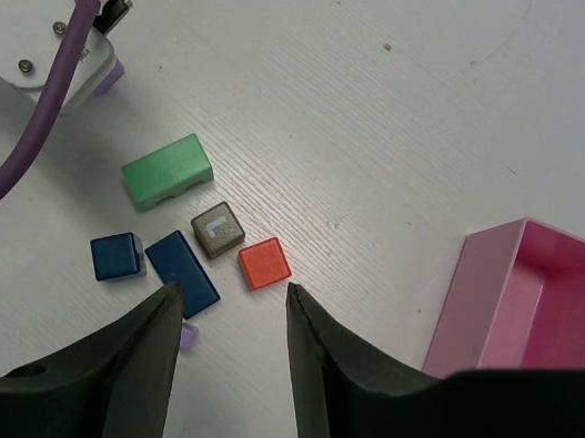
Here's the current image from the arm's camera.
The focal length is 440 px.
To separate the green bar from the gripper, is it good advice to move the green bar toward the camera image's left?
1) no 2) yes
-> 2) yes
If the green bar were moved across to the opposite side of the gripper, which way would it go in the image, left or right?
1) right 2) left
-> 1) right
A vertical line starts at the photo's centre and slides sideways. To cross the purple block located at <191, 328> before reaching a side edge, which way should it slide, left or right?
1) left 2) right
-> 1) left
